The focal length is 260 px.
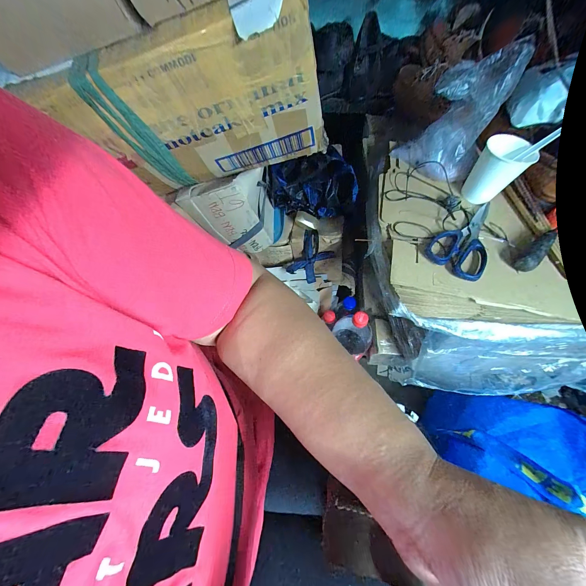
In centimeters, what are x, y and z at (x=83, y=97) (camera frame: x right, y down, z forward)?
(-24.6, -22.9, 30.4)

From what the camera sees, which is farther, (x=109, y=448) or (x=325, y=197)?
(x=325, y=197)

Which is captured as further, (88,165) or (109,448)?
(88,165)

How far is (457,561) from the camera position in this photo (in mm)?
112

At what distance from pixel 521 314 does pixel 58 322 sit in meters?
0.504

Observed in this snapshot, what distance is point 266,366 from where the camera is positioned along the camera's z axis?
0.653ft

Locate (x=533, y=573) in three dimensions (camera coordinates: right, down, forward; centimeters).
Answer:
(9.3, 10.8, 10.0)

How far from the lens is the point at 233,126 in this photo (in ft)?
1.187

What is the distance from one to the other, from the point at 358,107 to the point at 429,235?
1.639 feet

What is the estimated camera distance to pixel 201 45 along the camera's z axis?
268 mm

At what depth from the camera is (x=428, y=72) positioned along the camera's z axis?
1.746 feet

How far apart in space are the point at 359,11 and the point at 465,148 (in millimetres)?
578

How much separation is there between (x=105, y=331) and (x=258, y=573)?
1.150 ft

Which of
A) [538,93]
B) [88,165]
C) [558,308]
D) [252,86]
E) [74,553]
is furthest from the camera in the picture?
[538,93]

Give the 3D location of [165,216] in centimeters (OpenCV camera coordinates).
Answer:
(-8.7, -5.3, 17.8)

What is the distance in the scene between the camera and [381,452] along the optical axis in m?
0.146

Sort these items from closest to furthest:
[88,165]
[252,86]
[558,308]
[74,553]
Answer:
[74,553]
[88,165]
[252,86]
[558,308]

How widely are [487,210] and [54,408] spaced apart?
57.3 centimetres

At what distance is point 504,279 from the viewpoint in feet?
1.238

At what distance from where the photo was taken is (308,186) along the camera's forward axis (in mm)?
517

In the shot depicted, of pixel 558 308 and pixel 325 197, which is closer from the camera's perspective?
pixel 558 308

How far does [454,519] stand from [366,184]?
0.527 meters

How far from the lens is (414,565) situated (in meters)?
0.134
